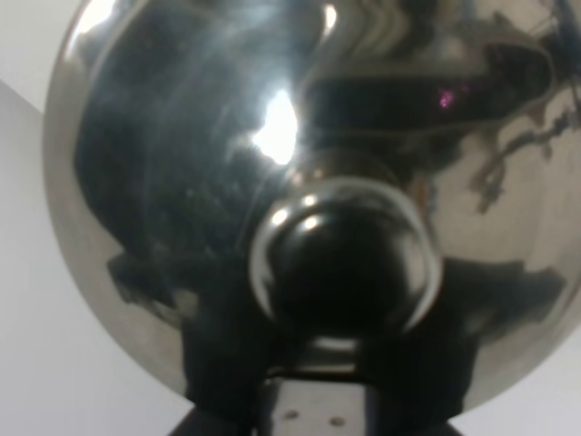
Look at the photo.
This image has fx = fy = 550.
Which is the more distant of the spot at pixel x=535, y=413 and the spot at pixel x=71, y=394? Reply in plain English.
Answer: When the spot at pixel x=535, y=413 and the spot at pixel x=71, y=394 are compared by camera distance, the farther is the spot at pixel x=71, y=394.
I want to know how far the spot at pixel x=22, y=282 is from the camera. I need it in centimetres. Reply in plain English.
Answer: The depth of the spot at pixel x=22, y=282 is 33.8 centimeters.
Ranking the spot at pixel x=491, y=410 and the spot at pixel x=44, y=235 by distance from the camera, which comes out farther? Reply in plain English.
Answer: Between the spot at pixel x=491, y=410 and the spot at pixel x=44, y=235, the more distant from the lens is the spot at pixel x=44, y=235.
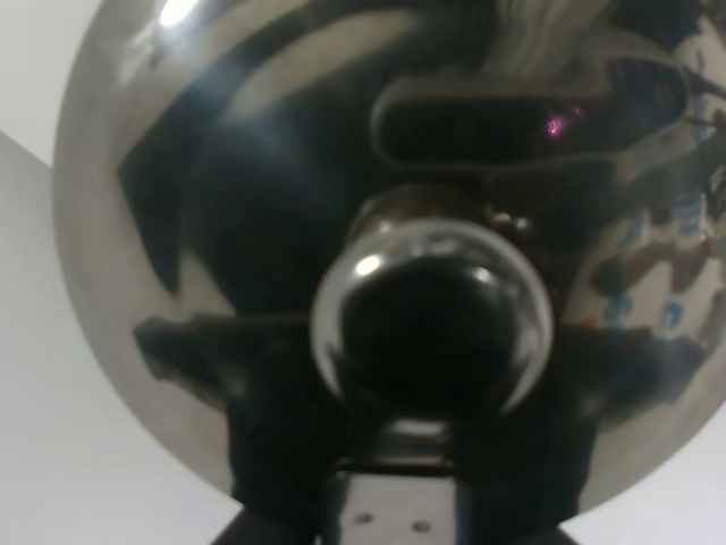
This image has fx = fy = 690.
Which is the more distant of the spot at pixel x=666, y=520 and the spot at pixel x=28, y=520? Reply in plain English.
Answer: When the spot at pixel x=666, y=520 and the spot at pixel x=28, y=520 are compared by camera distance, the farther is the spot at pixel x=666, y=520.
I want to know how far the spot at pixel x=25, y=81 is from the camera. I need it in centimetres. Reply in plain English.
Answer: The depth of the spot at pixel x=25, y=81 is 29.5 centimeters.
